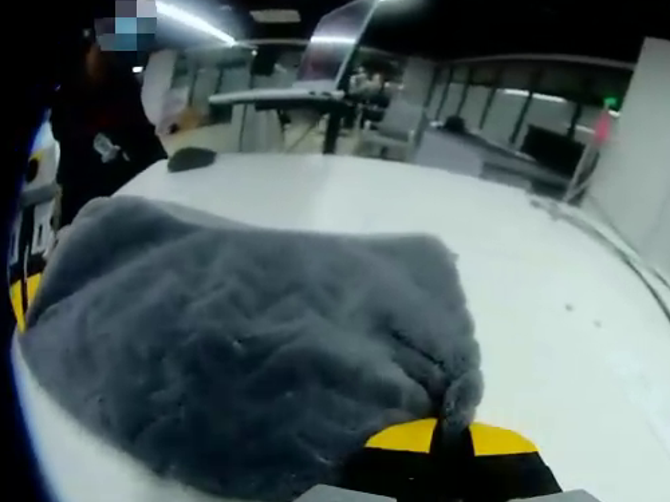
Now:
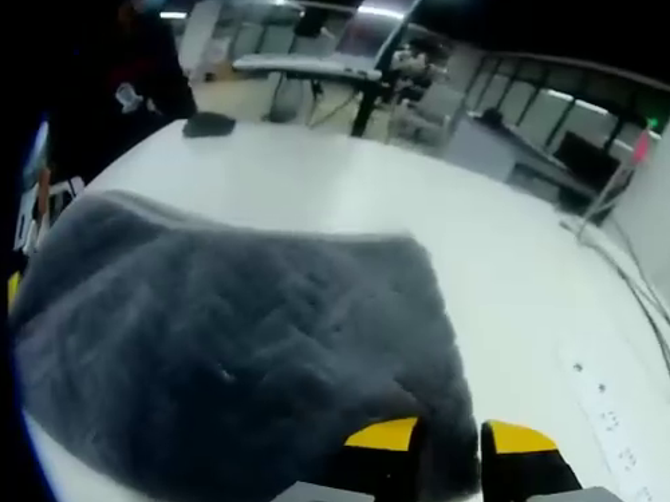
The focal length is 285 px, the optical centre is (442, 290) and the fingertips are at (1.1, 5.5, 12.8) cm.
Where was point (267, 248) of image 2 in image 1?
[288, 241]
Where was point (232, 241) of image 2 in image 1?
[256, 235]
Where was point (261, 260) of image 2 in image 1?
[282, 251]
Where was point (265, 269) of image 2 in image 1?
[285, 259]
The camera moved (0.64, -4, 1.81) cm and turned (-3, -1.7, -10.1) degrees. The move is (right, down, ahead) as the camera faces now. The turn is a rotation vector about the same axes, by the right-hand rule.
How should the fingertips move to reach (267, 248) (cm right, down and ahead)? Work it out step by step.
Same point in image 1: (288, 241)
Lens distortion: too large to triangulate
Depth by eye ≈ 14.5 cm
Right of the camera ≈ -10.4 cm
Down from the camera ≈ -2.5 cm
Offset = (right, down, depth) - fingertips = (-10.4, -2.5, 14.5) - (1.1, 5.5, 12.8) = (-11.5, -8.0, 1.7) cm
Between the fingers? no
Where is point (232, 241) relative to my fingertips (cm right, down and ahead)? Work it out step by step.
Same point in image 1: (256, 235)
Lens distortion: too large to triangulate
Depth by eye ≈ 13.6 cm
Right of the camera ≈ -12.7 cm
Down from the camera ≈ -3.0 cm
Offset = (right, down, depth) - fingertips = (-12.7, -3.0, 13.6) - (1.1, 5.5, 12.8) = (-13.8, -8.5, 0.8) cm
Between the fingers? no
